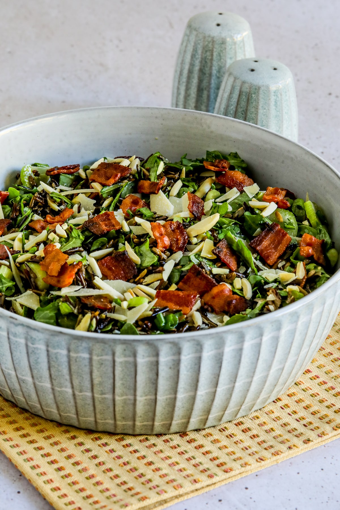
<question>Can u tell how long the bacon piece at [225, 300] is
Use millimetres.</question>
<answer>27 millimetres</answer>
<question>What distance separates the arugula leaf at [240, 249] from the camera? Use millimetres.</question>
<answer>571 millimetres</answer>
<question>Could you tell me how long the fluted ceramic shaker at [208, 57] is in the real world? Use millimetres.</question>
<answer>97 millimetres</answer>
